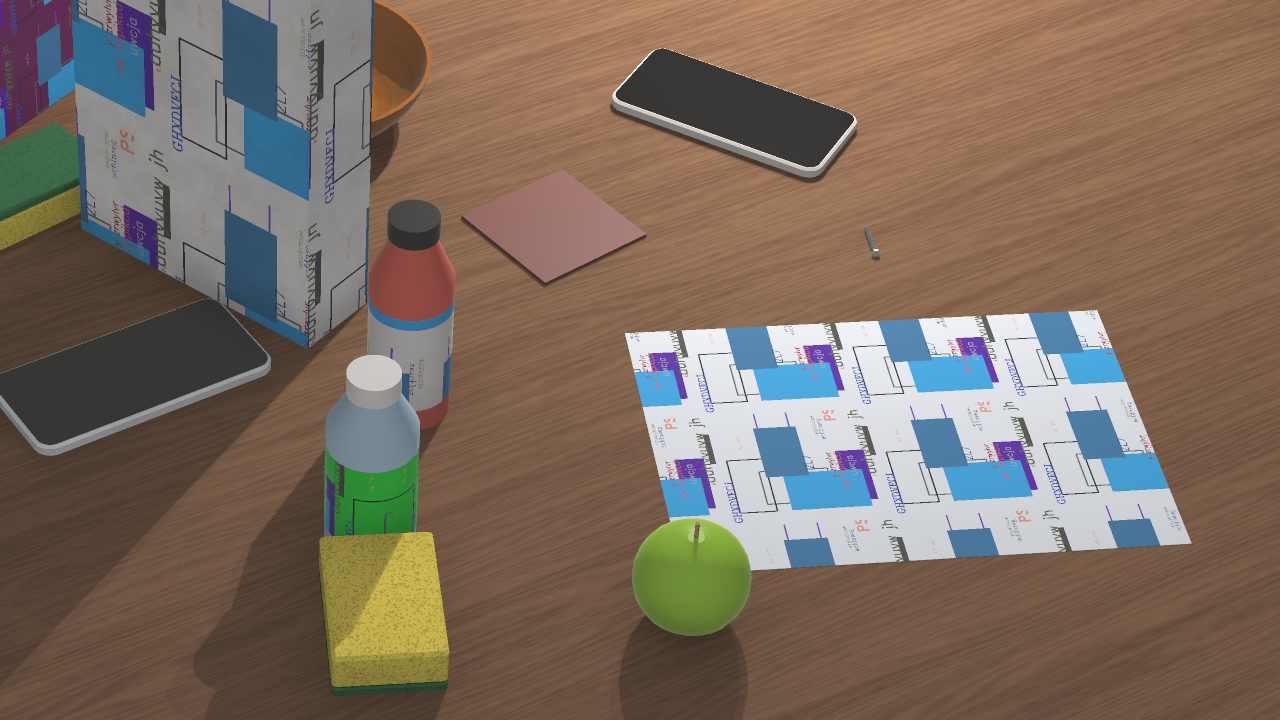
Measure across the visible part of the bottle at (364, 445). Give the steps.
Physical span ~ 5.1 cm
Edges: (325, 445), (419, 447)
Span in pixels = sqrt((419 - 325)**2 + (447 - 445)**2) = 94 px
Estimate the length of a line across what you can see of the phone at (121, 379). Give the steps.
Physical span ~ 15.3 cm
Edges: (11, 420), (248, 333)
Span in pixels = sqrt((248 - 11)**2 + (420 - 333)**2) = 252 px
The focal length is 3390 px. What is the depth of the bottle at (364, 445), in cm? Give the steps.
Depth = focal length * physical span / span in pixels = 3390 * 5.1 / 94 = 183.9 cm
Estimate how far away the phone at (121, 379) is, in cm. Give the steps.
Depth = focal length * physical span / span in pixels = 3390 * 15.3 / 252 = 205.8 cm
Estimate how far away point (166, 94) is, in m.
1.97
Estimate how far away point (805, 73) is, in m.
2.27
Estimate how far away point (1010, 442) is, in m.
2.00
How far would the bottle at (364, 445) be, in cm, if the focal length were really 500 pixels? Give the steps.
Depth = focal length * physical span / span in pixels = 500 * 5.1 / 94 = 27.1 cm
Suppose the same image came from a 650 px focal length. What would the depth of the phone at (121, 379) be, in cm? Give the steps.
Depth = focal length * physical span / span in pixels = 650 * 15.3 / 252 = 39.5 cm
